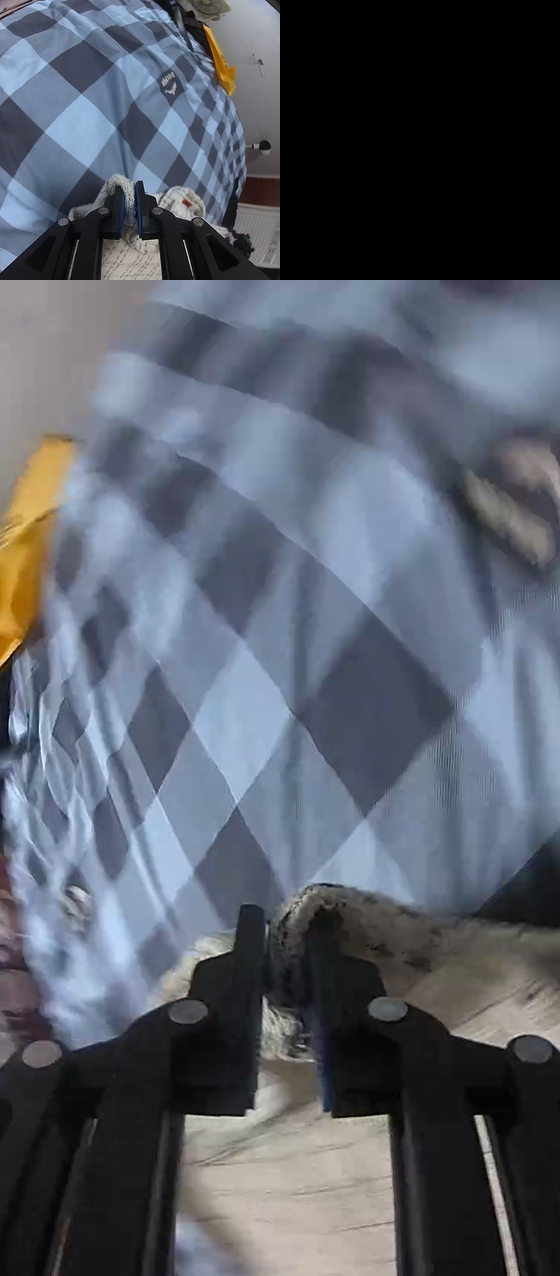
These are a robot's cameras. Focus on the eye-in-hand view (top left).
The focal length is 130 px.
What's the depth to the blue checked bedcover seen at 60,103? Roughly is fine. Tell me briefly.
Depth: 14 centimetres.
Can you tell if the yellow packet seen at 221,62 is more than 30 centimetres away from the camera? Return a boolean.
true
Point 164,101 and point 231,150: how much farther off is the second one? Roughly is fine. Tell me briefly.
It's 32 centimetres deeper.
Find the depth of point 155,125. Roughly is fine. Tell me briefly.
About 24 centimetres from the camera.
How far back from the lens is point 128,200? Roughly is fine. Tell me briefly.
Its depth is about 10 centimetres.
Distance from camera to point 179,64: does it exceed 70 centimetres? Return a boolean.
false
For point 27,192 and point 110,80, which is farther from the camera? Tell me briefly.
I think point 110,80.
How far apart, point to point, are the blue checked bedcover seen at 60,103 and the yellow packet seen at 221,62? Roughly is fine. Tell me briefly.
roughly 61 centimetres
